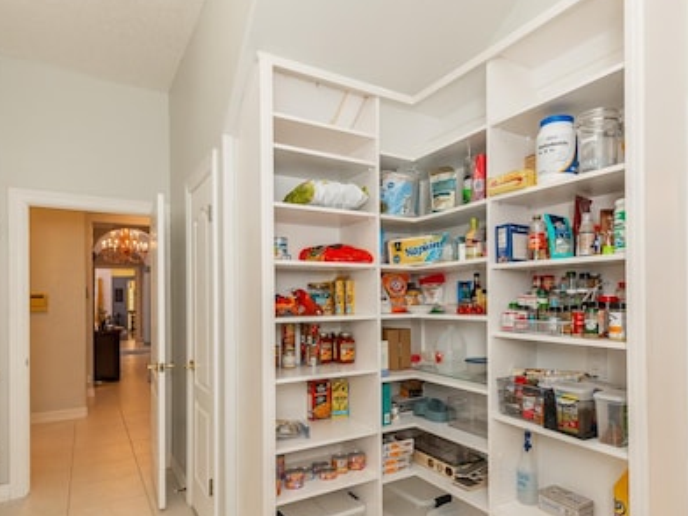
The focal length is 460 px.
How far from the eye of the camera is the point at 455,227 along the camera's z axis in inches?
102

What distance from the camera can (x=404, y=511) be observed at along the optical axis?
2.50m

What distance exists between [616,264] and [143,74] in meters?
3.57

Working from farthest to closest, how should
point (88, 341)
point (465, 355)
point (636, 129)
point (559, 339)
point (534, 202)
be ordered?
point (88, 341) → point (465, 355) → point (534, 202) → point (559, 339) → point (636, 129)

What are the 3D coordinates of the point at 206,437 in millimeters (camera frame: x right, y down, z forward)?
(-766, 1025, 2582)

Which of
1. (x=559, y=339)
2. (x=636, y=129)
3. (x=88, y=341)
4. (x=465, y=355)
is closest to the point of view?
(x=636, y=129)

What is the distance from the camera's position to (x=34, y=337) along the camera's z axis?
17.4 feet

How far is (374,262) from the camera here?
231 centimetres

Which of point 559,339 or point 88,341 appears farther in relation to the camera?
point 88,341

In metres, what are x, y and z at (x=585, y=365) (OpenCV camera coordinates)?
(1.04, 0.46, 1.84)

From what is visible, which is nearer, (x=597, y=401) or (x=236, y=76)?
(x=597, y=401)

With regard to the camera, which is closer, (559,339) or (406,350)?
(559,339)

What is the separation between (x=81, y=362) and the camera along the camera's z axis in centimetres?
543

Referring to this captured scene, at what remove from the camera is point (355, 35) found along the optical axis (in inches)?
88.9

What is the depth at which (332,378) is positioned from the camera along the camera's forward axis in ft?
7.72

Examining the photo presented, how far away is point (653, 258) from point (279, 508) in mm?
2061

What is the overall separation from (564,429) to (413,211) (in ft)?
4.62

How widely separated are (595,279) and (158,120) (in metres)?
3.57

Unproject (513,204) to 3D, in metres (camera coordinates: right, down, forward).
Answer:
(0.76, -0.23, 2.00)

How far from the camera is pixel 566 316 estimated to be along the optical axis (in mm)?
1728

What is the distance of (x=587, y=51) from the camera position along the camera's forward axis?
6.13 ft

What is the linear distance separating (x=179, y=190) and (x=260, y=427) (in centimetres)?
220

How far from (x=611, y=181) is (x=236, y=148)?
1743 millimetres
